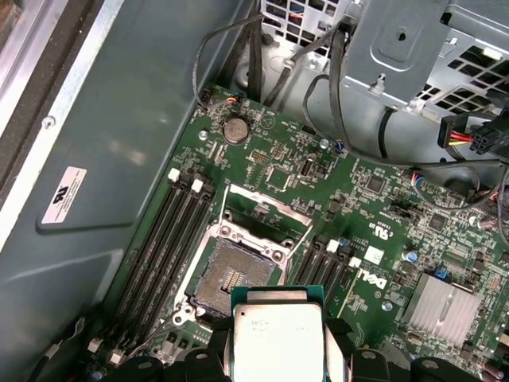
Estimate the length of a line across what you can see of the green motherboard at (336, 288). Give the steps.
Real span ≈ 30.1 cm
Opposite edges: (150, 204), (490, 358)
Apparent span = sqrt((490 - 150)^2 + (358 - 204)^2) = 373 px
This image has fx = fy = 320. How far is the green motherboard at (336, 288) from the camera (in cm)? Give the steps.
Distance from the camera = focal length * real span / apparent span = 320 * 30.1 / 373 = 25.8 cm
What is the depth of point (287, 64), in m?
0.277
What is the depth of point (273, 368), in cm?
13.7
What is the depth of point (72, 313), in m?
0.227
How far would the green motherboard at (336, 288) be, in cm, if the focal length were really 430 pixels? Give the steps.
Distance from the camera = focal length * real span / apparent span = 430 * 30.1 / 373 = 34.7 cm
